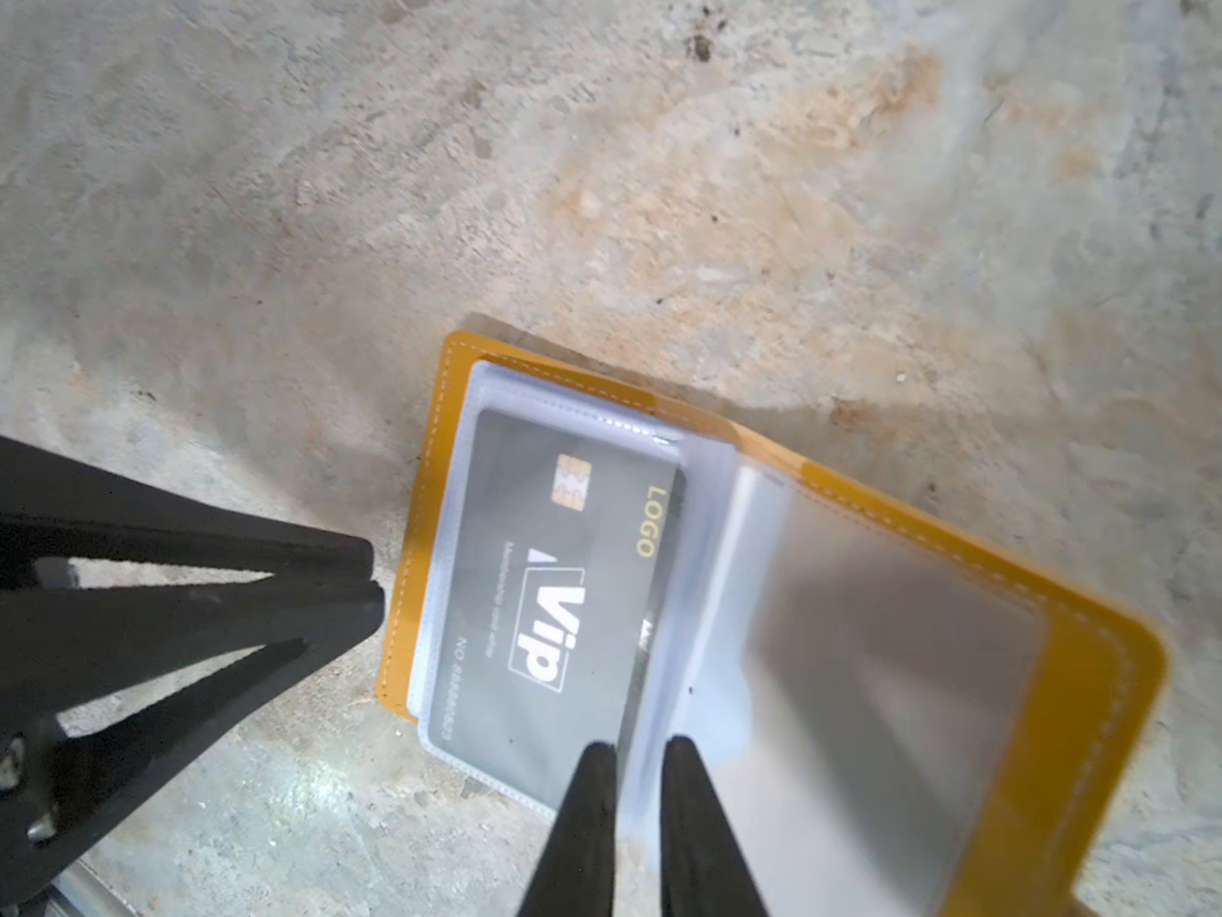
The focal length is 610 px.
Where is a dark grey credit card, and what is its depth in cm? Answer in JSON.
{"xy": [570, 506], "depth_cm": 14.3}
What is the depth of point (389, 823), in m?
0.19
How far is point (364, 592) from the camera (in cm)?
14.0
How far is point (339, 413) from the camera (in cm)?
18.5
